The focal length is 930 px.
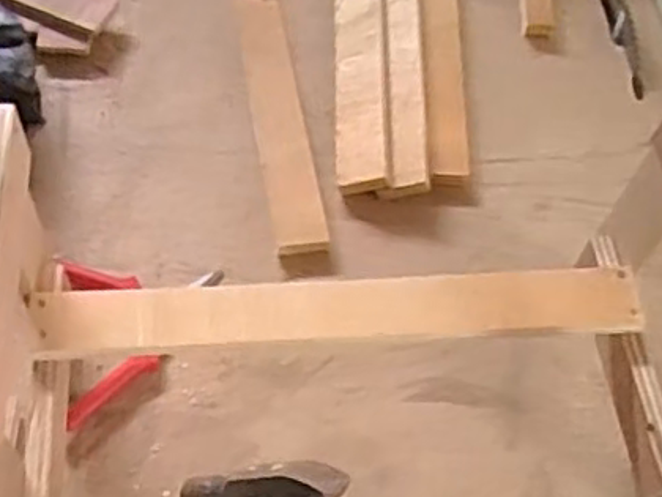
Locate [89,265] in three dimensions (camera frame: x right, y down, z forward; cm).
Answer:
(-20.3, 1.4, 76.2)

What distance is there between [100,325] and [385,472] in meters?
0.24

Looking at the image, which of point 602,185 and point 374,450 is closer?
point 374,450

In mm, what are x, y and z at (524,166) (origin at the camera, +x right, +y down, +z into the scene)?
(172, -73, 857)

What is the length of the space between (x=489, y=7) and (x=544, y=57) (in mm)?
79

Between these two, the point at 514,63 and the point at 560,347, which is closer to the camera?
the point at 560,347

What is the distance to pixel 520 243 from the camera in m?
0.81

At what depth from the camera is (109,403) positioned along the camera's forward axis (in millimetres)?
709

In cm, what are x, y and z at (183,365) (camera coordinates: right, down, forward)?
(-11.9, 9.3, 73.2)

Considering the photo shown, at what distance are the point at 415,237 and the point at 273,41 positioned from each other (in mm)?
245

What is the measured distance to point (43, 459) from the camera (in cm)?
60.0

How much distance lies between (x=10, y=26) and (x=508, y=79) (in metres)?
0.47

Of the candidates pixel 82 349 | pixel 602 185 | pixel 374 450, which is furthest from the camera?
pixel 602 185

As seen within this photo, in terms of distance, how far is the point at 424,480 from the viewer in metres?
0.70

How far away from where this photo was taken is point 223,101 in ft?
2.84

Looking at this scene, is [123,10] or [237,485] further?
[123,10]

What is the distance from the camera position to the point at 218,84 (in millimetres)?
875

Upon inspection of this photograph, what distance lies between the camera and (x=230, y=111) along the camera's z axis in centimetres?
86.1

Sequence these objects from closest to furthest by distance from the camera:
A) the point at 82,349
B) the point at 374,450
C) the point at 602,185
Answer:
1. the point at 82,349
2. the point at 374,450
3. the point at 602,185

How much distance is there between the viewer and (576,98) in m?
0.89

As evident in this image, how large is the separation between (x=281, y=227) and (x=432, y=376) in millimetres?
178

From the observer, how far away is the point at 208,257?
2.570 feet

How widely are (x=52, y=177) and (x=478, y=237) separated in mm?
378
